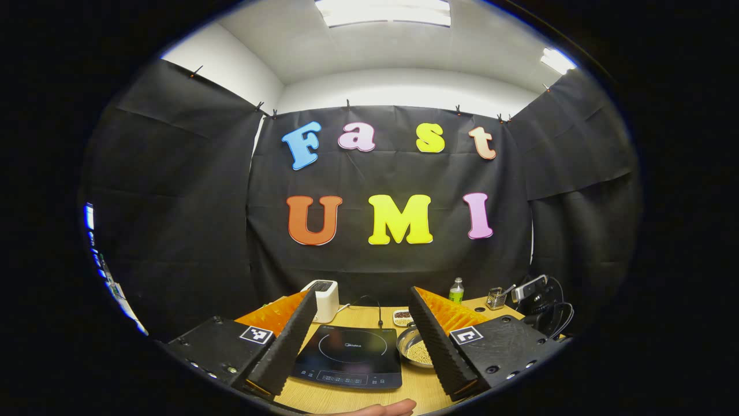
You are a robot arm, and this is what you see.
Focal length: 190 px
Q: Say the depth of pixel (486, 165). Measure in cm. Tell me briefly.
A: From where the picture was taken, pixel (486, 165) is about 94.4 cm away.
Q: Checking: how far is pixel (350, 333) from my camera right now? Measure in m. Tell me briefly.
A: Seen from the camera, pixel (350, 333) lies at a depth of 0.459 m.
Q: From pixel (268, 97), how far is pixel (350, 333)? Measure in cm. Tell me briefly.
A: In the real scene, pixel (268, 97) and pixel (350, 333) are separated by 223.3 cm, point to point.
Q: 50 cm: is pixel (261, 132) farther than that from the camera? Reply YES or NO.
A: YES
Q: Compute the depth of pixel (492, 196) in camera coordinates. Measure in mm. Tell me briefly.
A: From where the picture was taken, pixel (492, 196) is about 890 mm away.
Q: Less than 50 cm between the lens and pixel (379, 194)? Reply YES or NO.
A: NO
